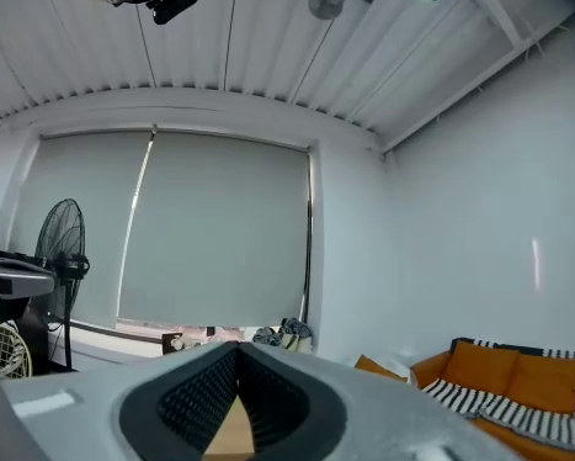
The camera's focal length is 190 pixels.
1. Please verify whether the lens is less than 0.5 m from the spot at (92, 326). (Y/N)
N
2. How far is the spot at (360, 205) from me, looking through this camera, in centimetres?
196.2 cm
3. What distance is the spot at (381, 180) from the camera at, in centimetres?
220.5 cm
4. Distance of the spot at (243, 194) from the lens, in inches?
68.5 in
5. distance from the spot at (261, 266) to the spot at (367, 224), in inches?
45.7 in
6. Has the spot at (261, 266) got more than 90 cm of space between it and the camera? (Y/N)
Y
